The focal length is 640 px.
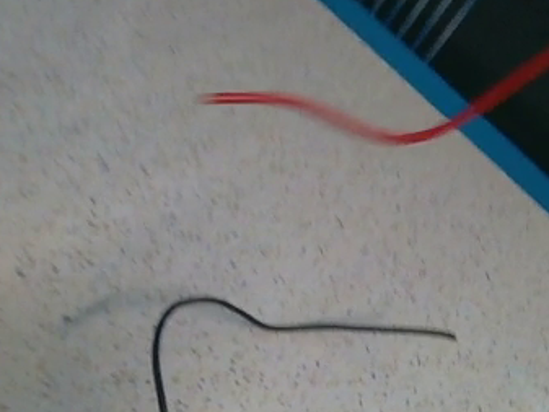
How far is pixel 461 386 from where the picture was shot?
370 mm

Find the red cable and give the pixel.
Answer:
[409, 137]

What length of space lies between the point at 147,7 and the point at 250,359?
0.931 ft

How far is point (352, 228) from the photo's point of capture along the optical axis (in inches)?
16.47

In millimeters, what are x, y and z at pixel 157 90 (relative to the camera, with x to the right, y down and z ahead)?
(-77, -75, 422)

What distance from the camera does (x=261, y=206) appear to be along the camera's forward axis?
39.5 centimetres

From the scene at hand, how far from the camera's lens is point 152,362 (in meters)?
0.29

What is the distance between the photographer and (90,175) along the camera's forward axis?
0.35 meters

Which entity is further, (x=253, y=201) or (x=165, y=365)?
(x=253, y=201)

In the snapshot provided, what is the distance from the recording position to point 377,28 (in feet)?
2.09

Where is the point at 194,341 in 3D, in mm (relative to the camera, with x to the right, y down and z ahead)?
(-40, 68, 312)

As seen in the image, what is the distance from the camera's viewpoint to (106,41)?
1.418 feet

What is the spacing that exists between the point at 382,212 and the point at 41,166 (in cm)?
22.4

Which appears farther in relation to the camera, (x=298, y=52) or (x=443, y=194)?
(x=298, y=52)

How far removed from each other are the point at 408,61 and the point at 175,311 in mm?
397

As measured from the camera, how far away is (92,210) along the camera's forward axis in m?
0.34

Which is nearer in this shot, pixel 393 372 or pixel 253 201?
pixel 393 372

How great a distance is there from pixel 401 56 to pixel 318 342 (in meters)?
0.36
